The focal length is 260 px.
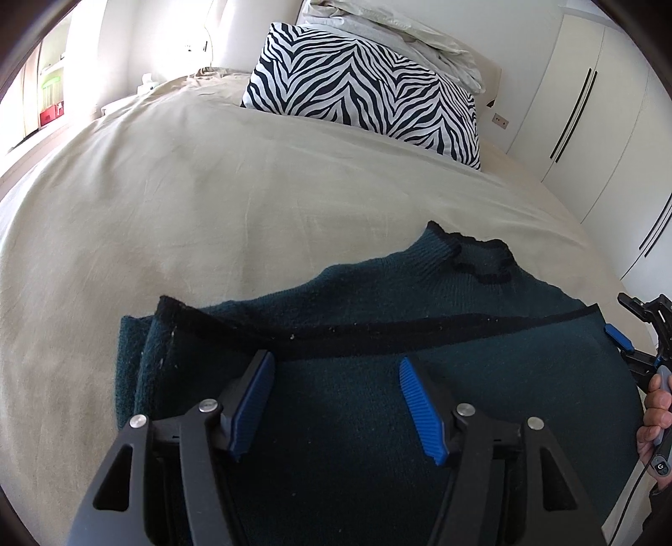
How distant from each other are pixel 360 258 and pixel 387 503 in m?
0.148

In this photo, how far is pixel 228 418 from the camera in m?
0.066

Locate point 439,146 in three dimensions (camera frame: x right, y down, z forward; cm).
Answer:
(24.6, -34.3, 50.6)

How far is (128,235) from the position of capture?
0.137 m

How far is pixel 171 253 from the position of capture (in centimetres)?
13.9

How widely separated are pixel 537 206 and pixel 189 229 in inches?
29.35

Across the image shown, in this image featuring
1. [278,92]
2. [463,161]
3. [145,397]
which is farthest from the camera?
[463,161]

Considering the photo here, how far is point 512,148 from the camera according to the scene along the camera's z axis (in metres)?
1.624

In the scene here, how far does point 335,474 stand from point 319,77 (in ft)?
2.037

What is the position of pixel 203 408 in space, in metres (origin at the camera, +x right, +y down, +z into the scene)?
(-0.042, 0.037, 0.069)

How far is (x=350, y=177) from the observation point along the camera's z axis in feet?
0.846

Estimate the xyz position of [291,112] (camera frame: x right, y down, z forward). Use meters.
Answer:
(-0.094, -0.383, 0.450)

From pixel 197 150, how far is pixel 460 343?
0.320 metres

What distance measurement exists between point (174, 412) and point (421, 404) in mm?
97

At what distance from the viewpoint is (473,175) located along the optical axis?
1.475ft

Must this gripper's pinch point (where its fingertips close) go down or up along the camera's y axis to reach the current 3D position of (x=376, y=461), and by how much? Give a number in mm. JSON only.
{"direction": "down", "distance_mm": 37}

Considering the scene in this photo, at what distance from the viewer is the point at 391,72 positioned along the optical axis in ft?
1.421

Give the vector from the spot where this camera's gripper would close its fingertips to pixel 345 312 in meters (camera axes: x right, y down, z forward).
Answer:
(0.005, -0.023, 0.008)

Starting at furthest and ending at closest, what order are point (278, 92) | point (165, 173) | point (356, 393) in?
point (278, 92)
point (165, 173)
point (356, 393)

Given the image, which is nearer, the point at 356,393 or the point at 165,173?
the point at 356,393

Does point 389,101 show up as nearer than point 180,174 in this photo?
No

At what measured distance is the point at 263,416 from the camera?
0.318ft

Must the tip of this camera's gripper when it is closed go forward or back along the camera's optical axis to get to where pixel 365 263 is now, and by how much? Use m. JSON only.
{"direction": "forward", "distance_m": 0.033}

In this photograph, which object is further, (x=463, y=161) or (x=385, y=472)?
(x=463, y=161)

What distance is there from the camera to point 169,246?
142mm

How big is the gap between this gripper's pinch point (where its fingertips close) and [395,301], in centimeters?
5.2

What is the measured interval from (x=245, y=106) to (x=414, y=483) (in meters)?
0.644
